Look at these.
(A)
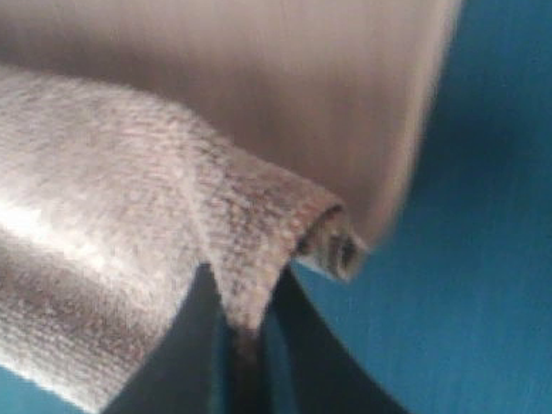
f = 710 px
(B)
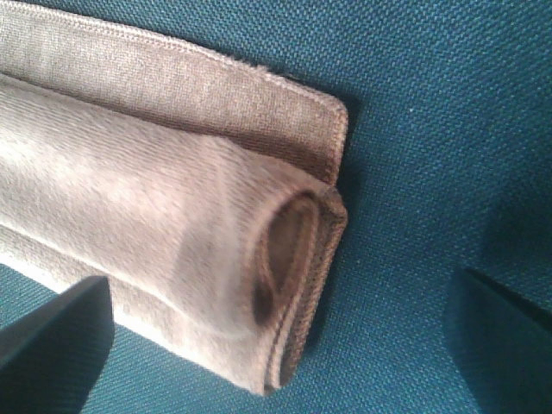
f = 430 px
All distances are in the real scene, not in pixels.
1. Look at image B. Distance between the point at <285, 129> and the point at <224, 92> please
2.7 centimeters
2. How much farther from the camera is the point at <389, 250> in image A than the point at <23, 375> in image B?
11.6 centimeters
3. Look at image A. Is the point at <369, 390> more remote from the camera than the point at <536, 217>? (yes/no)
no
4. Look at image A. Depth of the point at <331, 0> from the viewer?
18.1 centimeters
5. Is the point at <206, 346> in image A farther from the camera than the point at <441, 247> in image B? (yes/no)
no
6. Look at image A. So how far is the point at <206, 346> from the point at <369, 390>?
2.1 centimeters
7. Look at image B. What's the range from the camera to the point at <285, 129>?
14.9 centimeters
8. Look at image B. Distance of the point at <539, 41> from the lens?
12.5 centimeters
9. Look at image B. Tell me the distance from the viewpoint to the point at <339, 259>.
15.7 centimeters
